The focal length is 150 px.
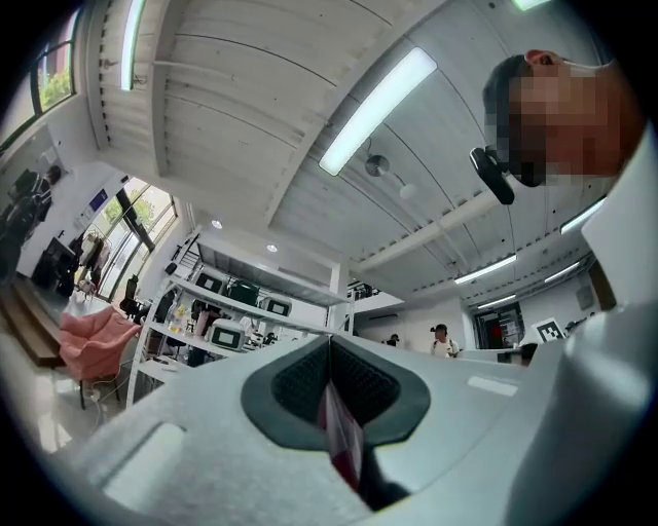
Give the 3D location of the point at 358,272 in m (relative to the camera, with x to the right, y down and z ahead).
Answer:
(0.609, 0.244, 3.112)

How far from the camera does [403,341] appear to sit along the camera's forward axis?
4676 mm

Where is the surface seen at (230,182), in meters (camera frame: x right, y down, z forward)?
(-1.400, -1.131, 1.880)

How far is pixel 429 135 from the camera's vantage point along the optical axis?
3.720ft

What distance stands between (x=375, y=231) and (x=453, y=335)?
13.639ft

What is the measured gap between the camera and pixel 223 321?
3.971ft

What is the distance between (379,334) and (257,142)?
21.094 feet

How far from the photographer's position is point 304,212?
2.271 metres

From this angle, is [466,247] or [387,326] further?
[387,326]

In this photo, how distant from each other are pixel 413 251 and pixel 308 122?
257.9 centimetres

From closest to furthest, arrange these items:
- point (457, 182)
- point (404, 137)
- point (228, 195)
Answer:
point (404, 137), point (457, 182), point (228, 195)

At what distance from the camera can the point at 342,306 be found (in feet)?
8.250

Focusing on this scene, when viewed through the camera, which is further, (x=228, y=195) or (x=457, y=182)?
(x=228, y=195)

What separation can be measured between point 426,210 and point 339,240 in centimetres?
147.1

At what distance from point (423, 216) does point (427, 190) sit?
0.436 metres

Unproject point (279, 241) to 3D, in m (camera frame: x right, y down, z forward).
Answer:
(-0.820, -0.316, 2.514)

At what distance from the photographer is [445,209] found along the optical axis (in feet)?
5.917

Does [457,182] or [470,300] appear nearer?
[457,182]

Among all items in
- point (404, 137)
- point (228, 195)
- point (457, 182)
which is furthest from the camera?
point (228, 195)

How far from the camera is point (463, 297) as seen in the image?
4066 mm

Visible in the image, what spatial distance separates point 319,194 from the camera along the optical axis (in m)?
1.975

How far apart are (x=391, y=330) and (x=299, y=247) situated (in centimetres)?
474.7

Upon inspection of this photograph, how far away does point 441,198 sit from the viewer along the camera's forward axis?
1.695m
